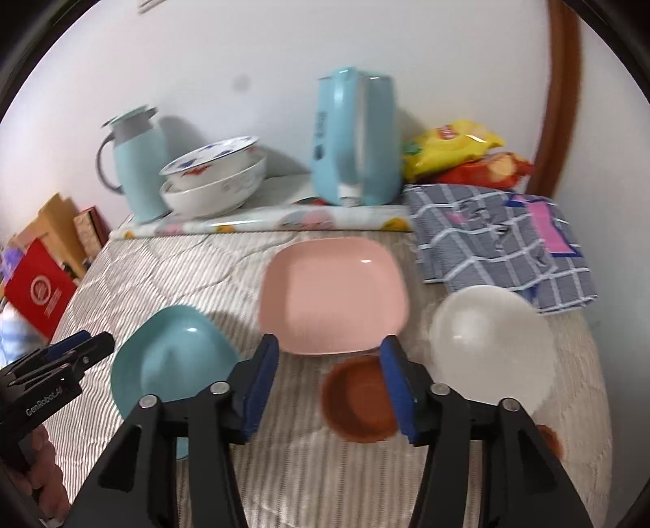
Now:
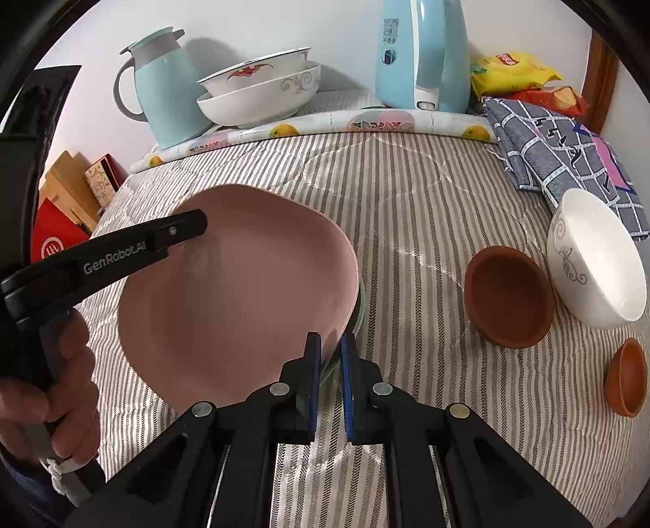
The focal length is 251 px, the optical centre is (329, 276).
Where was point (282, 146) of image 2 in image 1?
[225, 242]
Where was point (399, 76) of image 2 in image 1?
[327, 171]
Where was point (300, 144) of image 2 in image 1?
[238, 241]
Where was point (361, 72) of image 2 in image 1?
[308, 157]
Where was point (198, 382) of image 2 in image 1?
hidden
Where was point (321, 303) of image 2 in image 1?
hidden
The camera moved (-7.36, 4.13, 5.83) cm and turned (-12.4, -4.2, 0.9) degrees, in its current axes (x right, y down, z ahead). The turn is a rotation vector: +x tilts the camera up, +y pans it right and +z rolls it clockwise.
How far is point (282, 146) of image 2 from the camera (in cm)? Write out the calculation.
Same point in image 1: (225, 242)
Lens distortion: too large to triangulate
Depth ~ 28.4 cm
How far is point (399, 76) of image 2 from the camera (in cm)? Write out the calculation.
Same point in image 1: (327, 171)
Lens distortion: too large to triangulate
Depth ~ 23.9 cm
